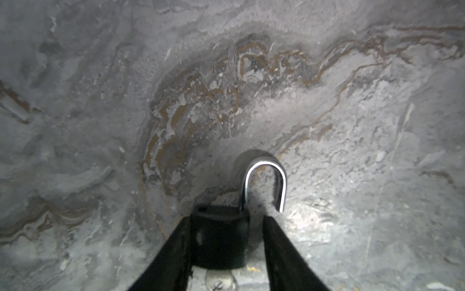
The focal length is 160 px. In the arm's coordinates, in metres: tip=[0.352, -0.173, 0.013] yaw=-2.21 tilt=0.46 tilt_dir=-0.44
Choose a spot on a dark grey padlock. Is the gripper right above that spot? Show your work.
Dark grey padlock: at (220, 223)
Where the gripper would land: (227, 230)
Gap right in the picture ≈ -0.003 m
Gap up in the picture ≈ 0.009 m
Picture right, in the arm's axes = (cos(yaw), sin(yaw)) = (cos(-2.21), sin(-2.21)) = (-0.597, -0.803)
Picture up, in the arm's axes = (-sin(yaw), cos(yaw)) = (0.803, -0.597)
Move = gap right × picture right + gap up × picture up = -0.003 × (-0.597, -0.803) + 0.009 × (0.803, -0.597) = (0.009, -0.003) m
New position = tip + move = (0.352, -0.173) + (0.009, -0.003) = (0.361, -0.176) m
Distance to move = √(0.009² + (-0.003)²) = 0.009 m
Lined up (within 0.02 m)? 0.009 < 0.02, so yes
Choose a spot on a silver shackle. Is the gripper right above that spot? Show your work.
Silver shackle: at (262, 161)
Where the gripper would land: (227, 230)
Gap right in the picture ≈ 0.021 m
Gap up in the picture ≈ 0.038 m
Picture right, in the arm's axes = (cos(yaw), sin(yaw)) = (cos(-2.21), sin(-2.21)) = (-0.597, -0.803)
Picture up, in the arm's axes = (-sin(yaw), cos(yaw)) = (0.803, -0.597)
Move = gap right × picture right + gap up × picture up = 0.021 × (-0.597, -0.803) + 0.038 × (0.803, -0.597) = (0.018, -0.040) m
New position = tip + move = (0.352, -0.173) + (0.018, -0.040) = (0.370, -0.213) m
Distance to move = √(0.018² + (-0.040)²) = 0.044 m
Lined up (within 0.02 m)? 0.044 ≥ 0.02, so no
